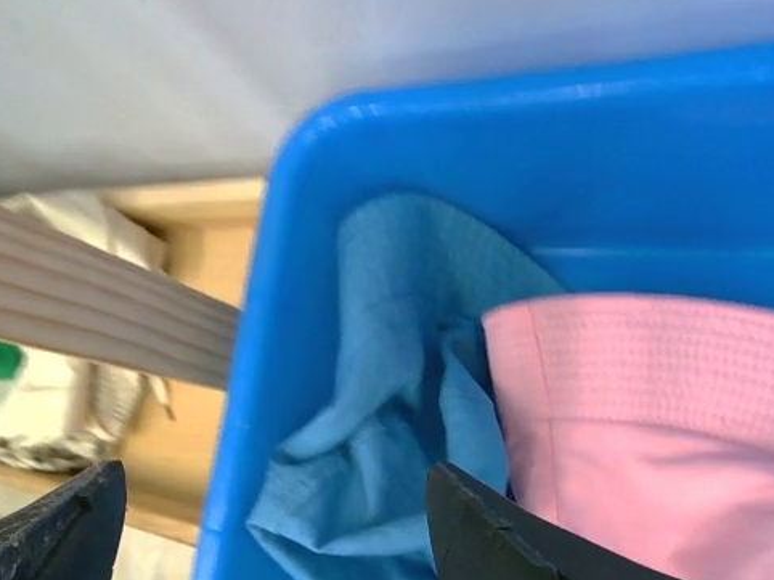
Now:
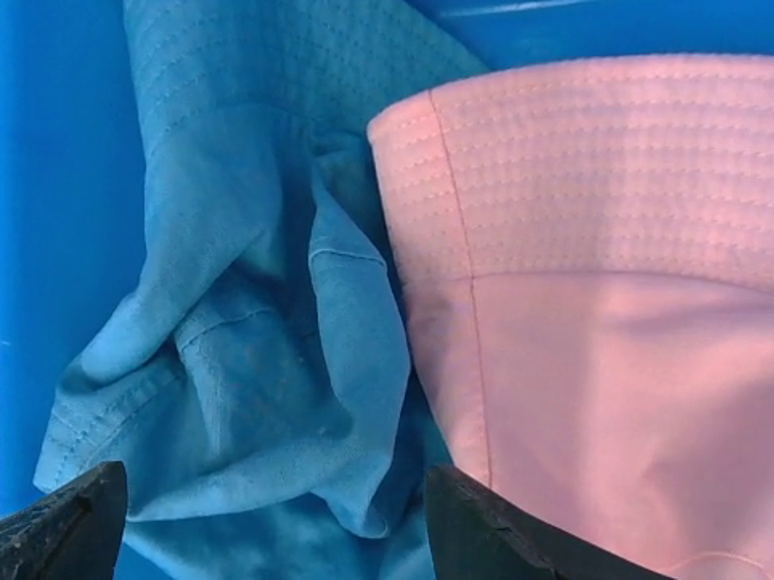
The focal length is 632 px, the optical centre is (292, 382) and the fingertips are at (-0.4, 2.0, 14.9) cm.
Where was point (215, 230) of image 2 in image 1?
[388, 372]
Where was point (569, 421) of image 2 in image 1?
[615, 519]
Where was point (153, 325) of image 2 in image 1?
[341, 427]
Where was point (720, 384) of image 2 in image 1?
[717, 503]
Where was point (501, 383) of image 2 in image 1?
[568, 489]
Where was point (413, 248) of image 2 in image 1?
[511, 397]
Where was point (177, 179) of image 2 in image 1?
[368, 339]
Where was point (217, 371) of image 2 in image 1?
[379, 462]
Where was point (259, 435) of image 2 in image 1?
[400, 507]
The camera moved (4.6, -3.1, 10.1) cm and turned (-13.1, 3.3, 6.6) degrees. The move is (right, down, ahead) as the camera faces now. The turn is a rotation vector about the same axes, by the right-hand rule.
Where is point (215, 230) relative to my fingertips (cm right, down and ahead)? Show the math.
Match in image 1: (388, 372)
Lens distortion: small
Corrected for the turn = (388, 372) rotated by (13.1, -3.3, -6.6) degrees = (343, 216)
Disparity in x = 343 − 215 = 128 px
Pixels from centre = 343 − 292 = 51 px
Depth = (focal length × move right − pixels from centre × move ahead) / disparity = (632 × 4.6 − 51 × 10.1) / 128 = (2907.2 − 515.1) / 128 = 2392.1 / 128 = 18.7 cm
Right of the camera = (x − centre x) × depth / focal length = (215 − 292) × 18.7 / 632 = -2.3 cm
Down from the camera = (y − centre y) × depth / focal length = (230 − 382) × 18.7 / 632 = -4.5 cm
From the fingertips = (right, down, depth) − fingertips = (-2.3, -4.5, 18.7) − (-0.4, 2.0, 14.9) = (-1.9, -6.5, 3.8) cm
Is that point where the fingertips would close? no
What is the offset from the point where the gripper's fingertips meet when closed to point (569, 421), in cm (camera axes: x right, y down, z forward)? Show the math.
Match in image 1: (615, 519)
Lens distortion: small
Corrected for the turn = (615, 519) rotated by (13.1, -3.3, -6.6) degrees = (570, 337)
Disparity in y = 337 − 421 = -84 px
Pixels from centre = 337 − 382 = -45 px
Depth = (focal length × move down − pixels from centre × move ahead) / disparity = (632 × (-3.1) − (-45) × 10.1) / (-84) = (-1959.2 − (-454.5)) / (-84) = -1504.7 / (-84) = 17.9 cm
Right of the camera = (x − centre x) × depth / focal length = (569 − 292) × 17.9 / 632 = 7.8 cm
Down from the camera = (y − centre y) × depth / focal length = (421 − 382) × 17.9 / 632 = 1.1 cm
From the fingertips = (right, down, depth) − fingertips = (7.8, 1.1, 17.9) − (-0.4, 2.0, 14.9) = (8.2, -0.9, 3.0) cm
Is that point where the fingertips would close? no
